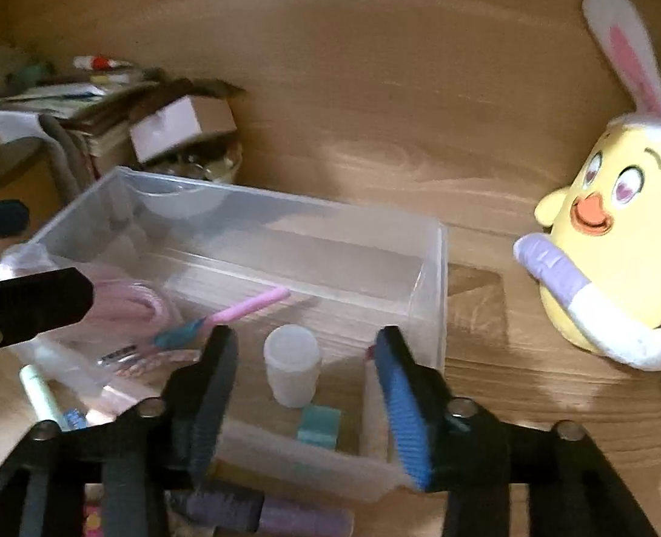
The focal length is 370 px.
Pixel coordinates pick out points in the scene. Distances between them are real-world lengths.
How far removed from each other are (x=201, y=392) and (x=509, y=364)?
225mm

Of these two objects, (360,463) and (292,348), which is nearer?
(360,463)

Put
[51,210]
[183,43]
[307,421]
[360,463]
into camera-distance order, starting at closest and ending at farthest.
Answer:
[360,463]
[307,421]
[51,210]
[183,43]

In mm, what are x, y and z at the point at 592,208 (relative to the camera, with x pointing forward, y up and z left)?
(204, 36, -176)

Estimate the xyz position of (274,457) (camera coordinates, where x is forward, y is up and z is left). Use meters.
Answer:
(0.147, -0.083, 0.023)

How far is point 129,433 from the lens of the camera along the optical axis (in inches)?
2.61

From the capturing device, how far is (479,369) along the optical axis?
0.780 feet

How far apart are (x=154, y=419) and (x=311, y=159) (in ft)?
1.007

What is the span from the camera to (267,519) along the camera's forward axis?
144 millimetres

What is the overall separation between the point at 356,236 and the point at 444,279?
2.95 inches

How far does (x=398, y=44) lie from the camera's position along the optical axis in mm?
259

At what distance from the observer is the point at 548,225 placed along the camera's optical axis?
11.57 inches

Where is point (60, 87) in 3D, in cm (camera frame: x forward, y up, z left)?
(24.9, 16.5, 24.8)

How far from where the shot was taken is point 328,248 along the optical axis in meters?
0.263

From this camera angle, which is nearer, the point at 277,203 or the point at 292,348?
the point at 292,348

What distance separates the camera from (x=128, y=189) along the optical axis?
0.895ft

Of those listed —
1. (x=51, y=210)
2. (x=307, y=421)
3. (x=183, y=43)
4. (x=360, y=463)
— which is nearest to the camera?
(x=360, y=463)

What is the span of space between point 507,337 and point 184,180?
266 millimetres

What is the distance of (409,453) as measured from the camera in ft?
0.266

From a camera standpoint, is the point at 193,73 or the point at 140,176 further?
the point at 193,73

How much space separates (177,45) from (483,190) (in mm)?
322

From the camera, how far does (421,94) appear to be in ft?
0.926

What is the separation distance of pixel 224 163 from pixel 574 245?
11.12 inches
